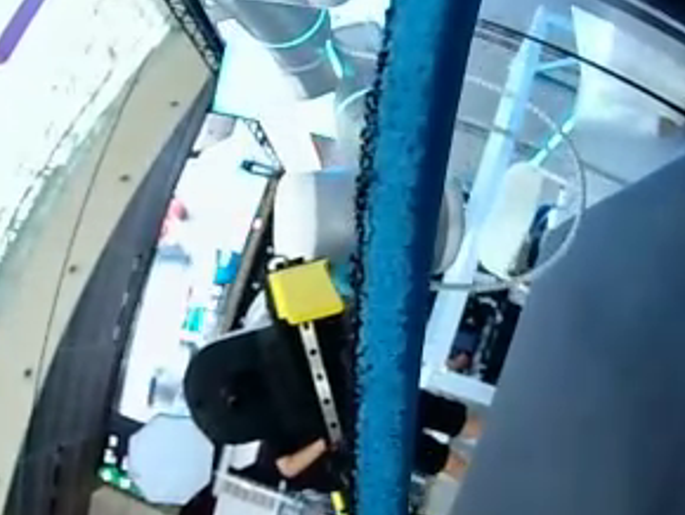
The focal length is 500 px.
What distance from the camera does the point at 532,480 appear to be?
58.7 cm

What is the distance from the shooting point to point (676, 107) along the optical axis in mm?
1572

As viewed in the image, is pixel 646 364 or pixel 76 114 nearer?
pixel 646 364

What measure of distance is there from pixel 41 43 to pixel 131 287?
369.1cm

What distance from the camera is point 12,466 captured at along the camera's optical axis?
4585mm

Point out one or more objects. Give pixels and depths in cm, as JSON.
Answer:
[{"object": "insole", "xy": [402, 265], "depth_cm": 5.2}]

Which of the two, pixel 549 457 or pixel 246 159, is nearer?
pixel 549 457

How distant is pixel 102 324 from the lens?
6.242 meters

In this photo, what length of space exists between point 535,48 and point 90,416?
683.1 centimetres

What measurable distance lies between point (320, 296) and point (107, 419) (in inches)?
300.57

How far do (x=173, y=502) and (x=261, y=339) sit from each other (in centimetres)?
514.8

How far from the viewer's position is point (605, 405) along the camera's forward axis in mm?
477

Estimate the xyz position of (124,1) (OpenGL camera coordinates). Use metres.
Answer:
(-2.527, 3.119, -4.905)

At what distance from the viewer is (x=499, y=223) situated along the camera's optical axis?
1712 mm

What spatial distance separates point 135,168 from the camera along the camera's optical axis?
6.179m

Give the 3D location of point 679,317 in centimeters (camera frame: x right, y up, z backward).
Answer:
(31.6, -4.1, -39.5)

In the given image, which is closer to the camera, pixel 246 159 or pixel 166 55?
pixel 166 55

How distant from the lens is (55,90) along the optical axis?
4.624 metres
